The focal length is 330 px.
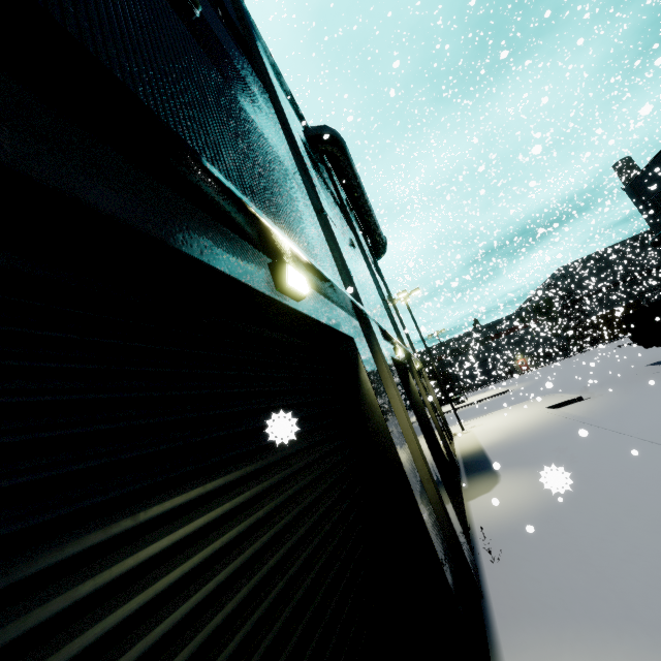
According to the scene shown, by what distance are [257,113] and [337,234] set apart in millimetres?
2662

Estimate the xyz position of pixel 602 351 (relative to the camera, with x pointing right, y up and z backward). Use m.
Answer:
(37.52, -2.92, -45.56)

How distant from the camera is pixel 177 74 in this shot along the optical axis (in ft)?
9.46

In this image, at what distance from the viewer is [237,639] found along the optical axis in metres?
1.54

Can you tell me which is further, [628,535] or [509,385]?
[509,385]

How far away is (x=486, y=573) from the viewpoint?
5684mm

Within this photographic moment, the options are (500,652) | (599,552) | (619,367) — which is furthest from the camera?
(619,367)

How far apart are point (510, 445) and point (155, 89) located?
15.4m

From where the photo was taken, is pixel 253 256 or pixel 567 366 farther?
pixel 567 366

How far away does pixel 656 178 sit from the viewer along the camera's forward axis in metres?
29.9

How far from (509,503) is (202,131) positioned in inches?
381

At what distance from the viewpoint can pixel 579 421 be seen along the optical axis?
13.1 meters

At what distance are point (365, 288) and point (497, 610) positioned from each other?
303 inches

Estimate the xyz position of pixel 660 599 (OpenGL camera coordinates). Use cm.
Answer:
(396, -323, -396)

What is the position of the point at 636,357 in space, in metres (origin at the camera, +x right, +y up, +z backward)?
(25.28, -2.26, -27.28)

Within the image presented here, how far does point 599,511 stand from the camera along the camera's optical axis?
6309 millimetres

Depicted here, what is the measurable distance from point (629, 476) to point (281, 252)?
9045mm

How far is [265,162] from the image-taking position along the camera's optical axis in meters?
4.68

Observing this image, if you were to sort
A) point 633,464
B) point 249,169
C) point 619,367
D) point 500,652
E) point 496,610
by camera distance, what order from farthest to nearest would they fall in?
point 619,367 > point 633,464 > point 496,610 > point 500,652 > point 249,169

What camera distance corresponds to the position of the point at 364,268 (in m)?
13.1

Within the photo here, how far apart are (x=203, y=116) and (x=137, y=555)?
11.2ft

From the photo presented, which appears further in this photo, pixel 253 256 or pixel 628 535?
pixel 628 535

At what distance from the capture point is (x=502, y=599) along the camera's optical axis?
16.2 feet
